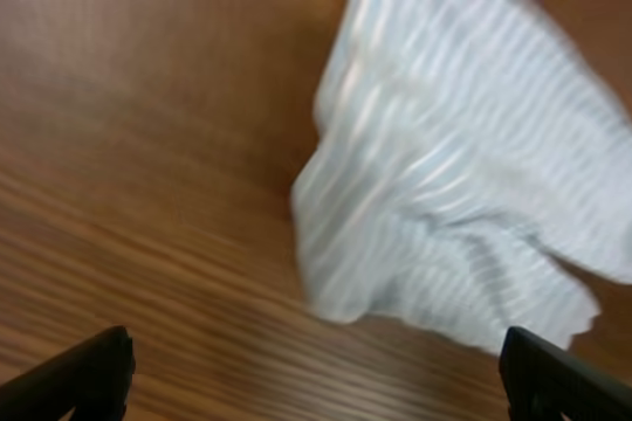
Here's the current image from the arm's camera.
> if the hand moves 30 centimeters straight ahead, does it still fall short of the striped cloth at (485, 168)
No.
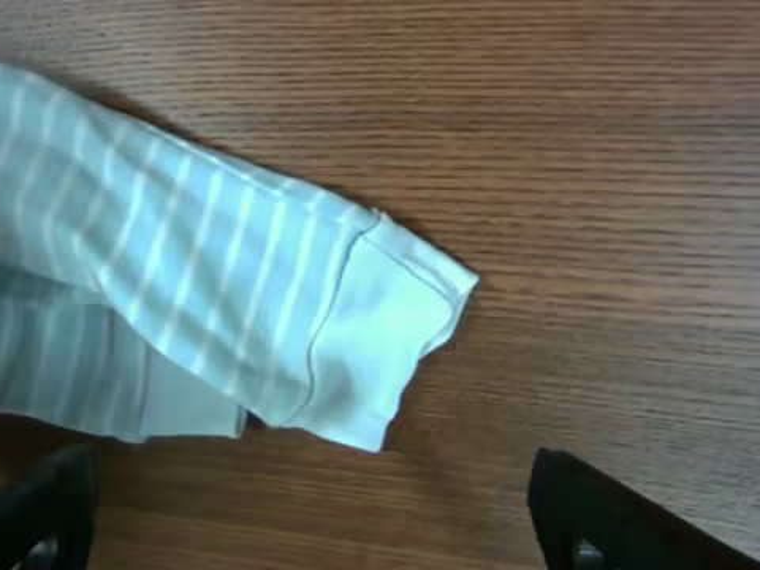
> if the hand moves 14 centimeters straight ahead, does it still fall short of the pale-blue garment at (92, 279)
No.
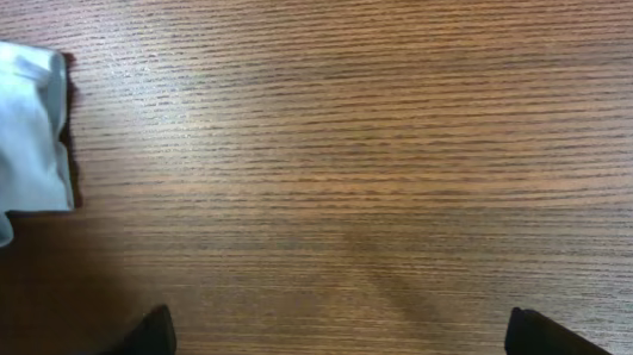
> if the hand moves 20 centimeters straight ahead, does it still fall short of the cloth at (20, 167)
No.
